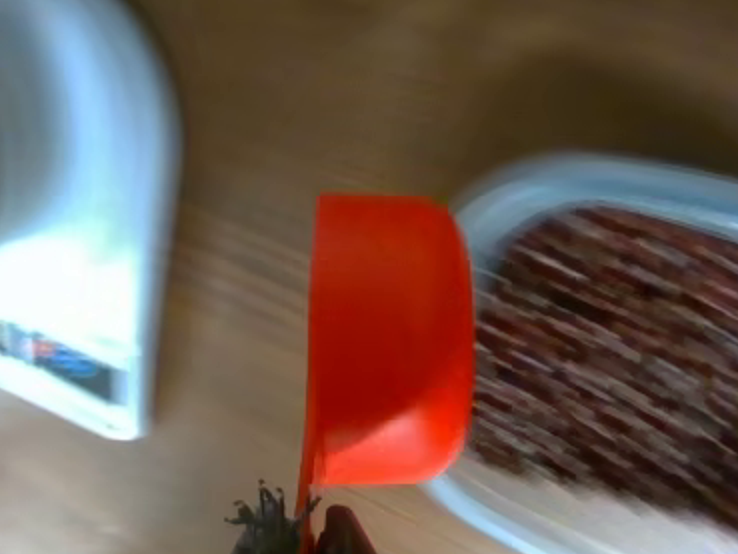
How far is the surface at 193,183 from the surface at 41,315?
Approximately 4.3in.
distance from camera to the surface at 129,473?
Approximately 14.0in.
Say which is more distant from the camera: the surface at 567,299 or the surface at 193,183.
The surface at 193,183.
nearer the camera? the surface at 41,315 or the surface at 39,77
The surface at 39,77.
